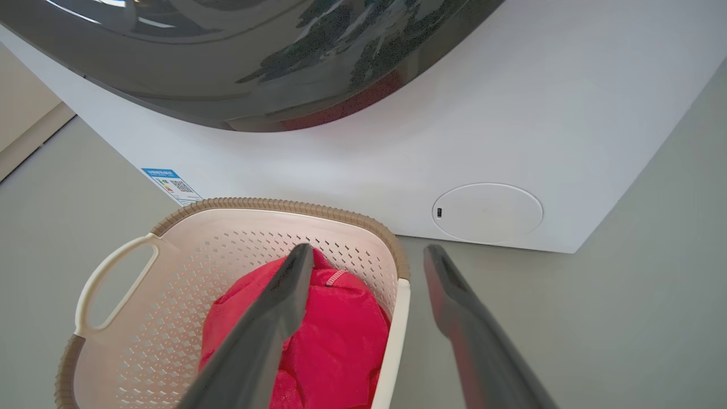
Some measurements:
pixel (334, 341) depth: 0.286 m.
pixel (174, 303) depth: 0.330 m.
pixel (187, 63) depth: 0.168 m.
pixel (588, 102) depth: 0.156 m.
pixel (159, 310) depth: 0.316 m.
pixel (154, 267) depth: 0.307 m.
